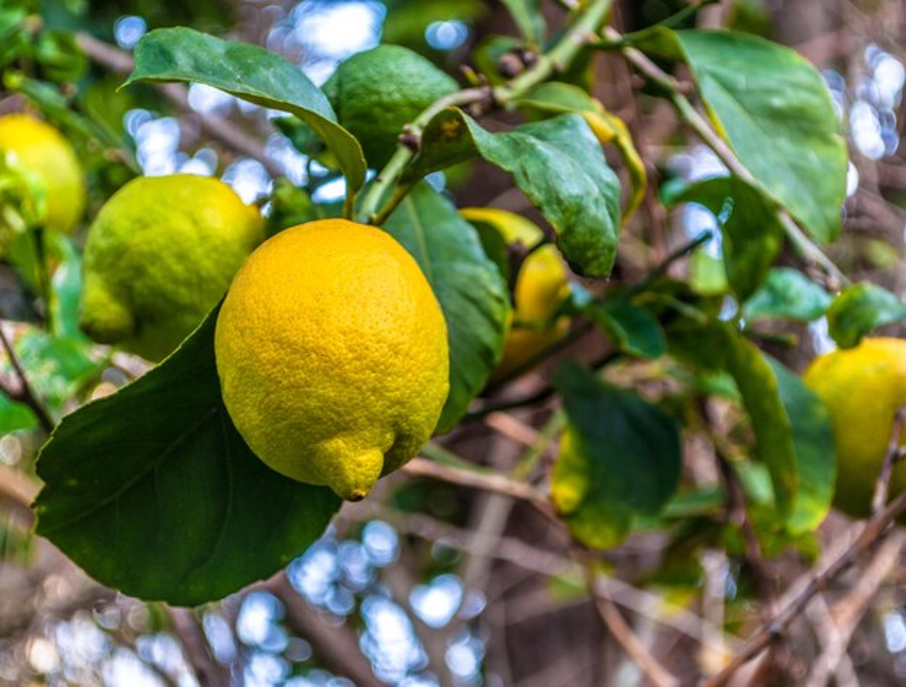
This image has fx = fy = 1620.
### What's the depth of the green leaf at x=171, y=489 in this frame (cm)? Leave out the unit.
54.8

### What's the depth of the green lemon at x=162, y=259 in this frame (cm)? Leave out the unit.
54.3

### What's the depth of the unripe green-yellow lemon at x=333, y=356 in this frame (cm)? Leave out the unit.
46.3

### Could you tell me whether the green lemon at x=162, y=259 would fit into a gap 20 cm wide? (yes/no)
Yes.

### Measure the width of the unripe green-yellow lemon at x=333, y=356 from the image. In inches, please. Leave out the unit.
2.6

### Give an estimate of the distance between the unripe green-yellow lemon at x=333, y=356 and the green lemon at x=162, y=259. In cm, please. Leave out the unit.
10.7

